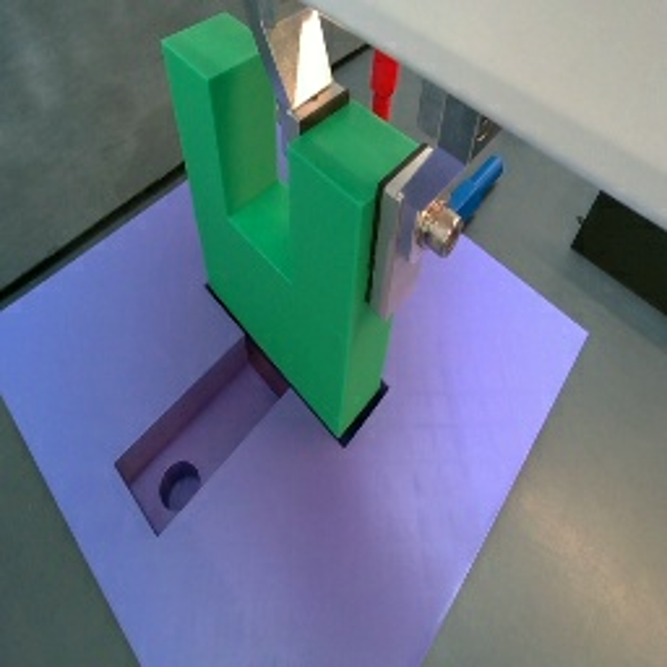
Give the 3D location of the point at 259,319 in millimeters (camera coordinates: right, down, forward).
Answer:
(-32, -6, 196)

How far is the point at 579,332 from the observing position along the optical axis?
0.22 m

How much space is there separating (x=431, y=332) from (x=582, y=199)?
239mm

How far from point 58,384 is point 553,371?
0.24 meters

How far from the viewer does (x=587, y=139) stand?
6.0cm

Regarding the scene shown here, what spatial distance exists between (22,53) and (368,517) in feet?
1.06

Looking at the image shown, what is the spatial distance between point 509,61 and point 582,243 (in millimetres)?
312

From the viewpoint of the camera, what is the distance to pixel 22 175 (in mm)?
281

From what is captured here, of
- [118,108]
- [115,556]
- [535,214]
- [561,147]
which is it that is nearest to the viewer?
[561,147]

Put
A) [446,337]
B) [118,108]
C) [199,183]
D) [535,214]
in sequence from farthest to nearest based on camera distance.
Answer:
[535,214] > [118,108] > [446,337] > [199,183]

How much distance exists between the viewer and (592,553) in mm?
220

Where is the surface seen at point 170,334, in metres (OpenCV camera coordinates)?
(-0.080, -0.001, 0.210)

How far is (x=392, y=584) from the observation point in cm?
16.0

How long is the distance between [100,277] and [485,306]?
214mm

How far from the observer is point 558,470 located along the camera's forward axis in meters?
0.24

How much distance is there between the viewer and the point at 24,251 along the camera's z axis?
284mm

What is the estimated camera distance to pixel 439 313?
222 mm

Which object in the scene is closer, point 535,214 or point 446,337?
point 446,337

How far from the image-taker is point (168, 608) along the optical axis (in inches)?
6.00

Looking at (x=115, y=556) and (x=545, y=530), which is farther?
(x=545, y=530)

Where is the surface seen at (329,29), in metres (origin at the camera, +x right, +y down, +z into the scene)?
(0.004, -0.242, 0.427)

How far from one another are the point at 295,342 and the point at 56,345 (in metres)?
0.12

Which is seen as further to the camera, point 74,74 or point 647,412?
point 74,74
